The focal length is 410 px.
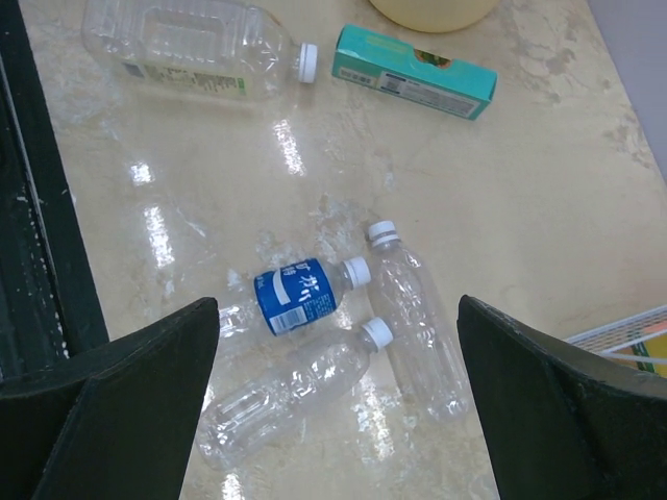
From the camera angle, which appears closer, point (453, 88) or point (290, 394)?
point (290, 394)

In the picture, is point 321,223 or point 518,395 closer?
point 518,395

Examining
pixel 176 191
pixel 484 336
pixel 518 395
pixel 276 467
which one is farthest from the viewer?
pixel 176 191

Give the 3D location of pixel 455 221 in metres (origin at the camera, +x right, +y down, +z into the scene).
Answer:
(0.137, -0.042, 0.491)

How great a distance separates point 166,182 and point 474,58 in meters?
0.413

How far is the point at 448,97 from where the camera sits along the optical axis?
1.569ft

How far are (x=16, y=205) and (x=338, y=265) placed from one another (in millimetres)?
349

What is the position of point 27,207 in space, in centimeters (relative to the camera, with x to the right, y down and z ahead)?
(-33.7, -5.2, 43.4)

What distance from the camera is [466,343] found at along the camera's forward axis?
0.138 m

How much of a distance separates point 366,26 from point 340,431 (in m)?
0.487

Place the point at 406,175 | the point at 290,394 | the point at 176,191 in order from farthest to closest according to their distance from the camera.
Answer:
the point at 406,175, the point at 176,191, the point at 290,394

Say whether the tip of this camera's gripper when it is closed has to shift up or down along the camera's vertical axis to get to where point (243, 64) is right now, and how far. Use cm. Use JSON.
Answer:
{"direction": "up", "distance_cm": 21.5}

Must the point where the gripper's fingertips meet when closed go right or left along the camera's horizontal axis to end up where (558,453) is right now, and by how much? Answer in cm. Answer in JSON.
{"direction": "right", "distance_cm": 4.4}

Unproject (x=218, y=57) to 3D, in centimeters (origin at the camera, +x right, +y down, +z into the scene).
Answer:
(-12.5, -20.1, 41.1)

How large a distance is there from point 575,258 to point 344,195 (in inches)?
11.65

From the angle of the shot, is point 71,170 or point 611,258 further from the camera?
point 611,258

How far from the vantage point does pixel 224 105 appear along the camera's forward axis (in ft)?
1.572

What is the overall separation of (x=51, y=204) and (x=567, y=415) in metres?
0.518

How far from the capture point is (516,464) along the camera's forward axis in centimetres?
10.0

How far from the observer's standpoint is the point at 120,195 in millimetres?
450

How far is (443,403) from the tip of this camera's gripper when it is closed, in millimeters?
285

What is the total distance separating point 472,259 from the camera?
48.6 centimetres

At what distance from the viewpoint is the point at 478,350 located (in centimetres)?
12.6

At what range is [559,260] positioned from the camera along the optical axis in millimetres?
499

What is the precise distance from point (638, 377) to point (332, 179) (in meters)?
0.426

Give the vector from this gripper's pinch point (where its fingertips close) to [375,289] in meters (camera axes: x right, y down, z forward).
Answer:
(0.038, 0.018, 0.297)

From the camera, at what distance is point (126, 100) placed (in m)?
0.466
